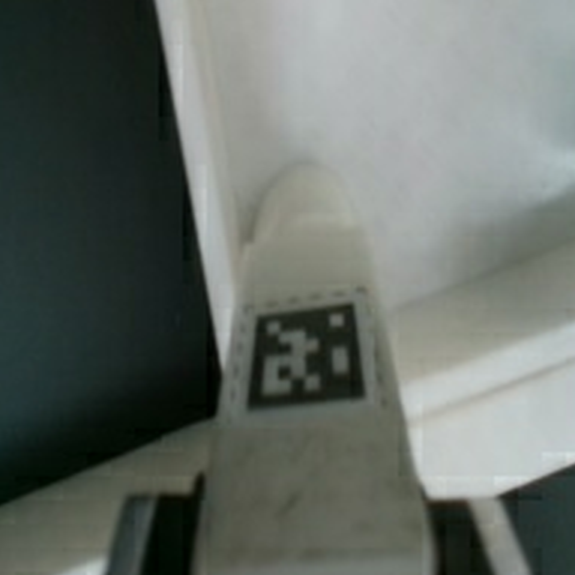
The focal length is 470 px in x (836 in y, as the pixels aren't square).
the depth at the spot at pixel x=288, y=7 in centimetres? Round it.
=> 14
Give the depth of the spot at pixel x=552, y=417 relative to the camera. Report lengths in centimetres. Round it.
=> 14
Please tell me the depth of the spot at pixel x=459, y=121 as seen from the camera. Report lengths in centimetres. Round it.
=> 15
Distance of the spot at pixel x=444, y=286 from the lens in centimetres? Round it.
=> 16
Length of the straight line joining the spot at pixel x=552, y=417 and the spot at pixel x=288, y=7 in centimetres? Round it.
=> 10
